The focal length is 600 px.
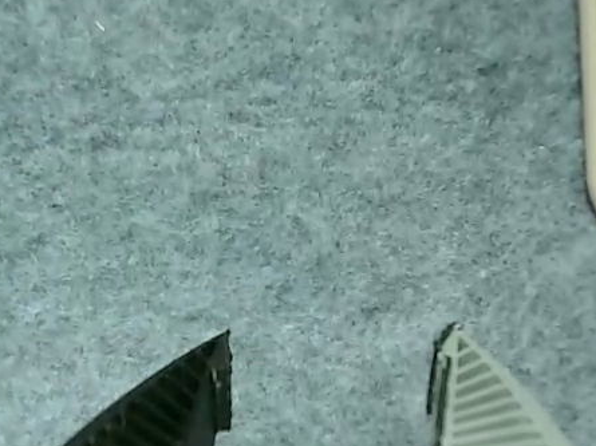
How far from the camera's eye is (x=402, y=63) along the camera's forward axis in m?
0.144

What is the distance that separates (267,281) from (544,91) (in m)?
0.078

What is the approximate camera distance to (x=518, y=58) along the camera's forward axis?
0.472 feet

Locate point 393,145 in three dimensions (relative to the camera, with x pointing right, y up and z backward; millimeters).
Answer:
(22, 18, -146)

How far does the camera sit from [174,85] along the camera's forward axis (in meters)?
0.144

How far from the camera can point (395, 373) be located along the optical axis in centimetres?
15.4

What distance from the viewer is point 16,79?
5.66 inches

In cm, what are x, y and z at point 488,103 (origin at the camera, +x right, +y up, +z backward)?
(4.4, 2.7, -14.5)

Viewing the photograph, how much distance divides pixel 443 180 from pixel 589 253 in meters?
0.039

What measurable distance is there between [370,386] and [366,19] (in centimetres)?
8.9

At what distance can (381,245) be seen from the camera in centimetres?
15.0

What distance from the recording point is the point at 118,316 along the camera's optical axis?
152 millimetres

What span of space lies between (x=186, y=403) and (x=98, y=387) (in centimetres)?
5.7

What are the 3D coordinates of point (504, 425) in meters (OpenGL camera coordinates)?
(0.033, -0.032, -0.097)

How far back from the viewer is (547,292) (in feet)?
0.495

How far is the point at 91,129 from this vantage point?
0.145 meters

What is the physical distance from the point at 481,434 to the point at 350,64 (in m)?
0.087

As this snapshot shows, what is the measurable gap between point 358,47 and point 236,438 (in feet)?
0.335
